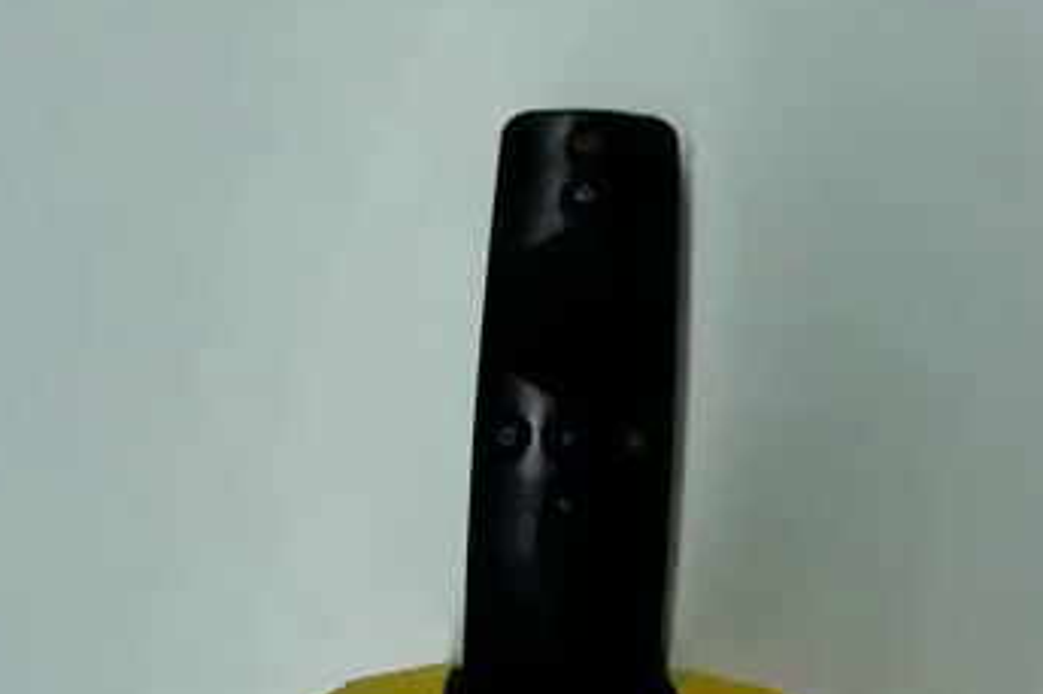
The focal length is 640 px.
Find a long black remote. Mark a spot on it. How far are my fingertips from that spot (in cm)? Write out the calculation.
Where the fingertips would meet: pixel (559, 596), depth ≈ 12.4 cm
Long black remote: pixel (571, 528), depth ≈ 10.9 cm
Forward = object depth - fingertip depth = 10.9 - 12.4 = -1.5 cm
Right of the fingertips ≈ 0.2 cm
Down from the fingertips ≈ -1.9 cm
Distance = √(forward² + right² + down²) = √((-1.5)² + 0.2² + (-1.9)²) = 2.4 cm
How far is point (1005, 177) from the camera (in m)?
0.136
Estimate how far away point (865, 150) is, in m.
0.138
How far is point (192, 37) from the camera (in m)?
0.153
